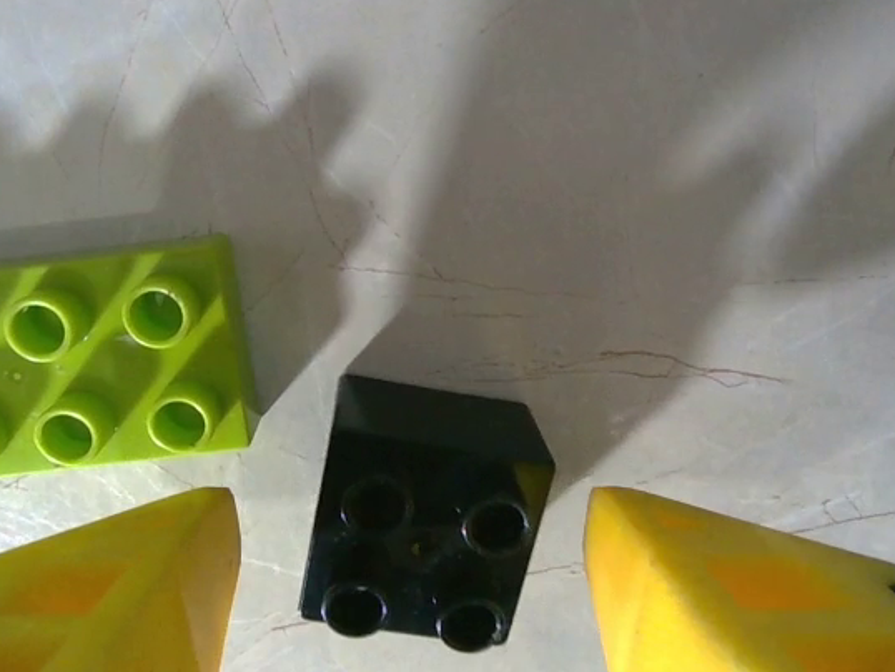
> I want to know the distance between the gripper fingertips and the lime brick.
5.5 centimetres
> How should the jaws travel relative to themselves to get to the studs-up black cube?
0.3 centimetres to the right / 0.4 centimetres up / 0.2 centimetres back
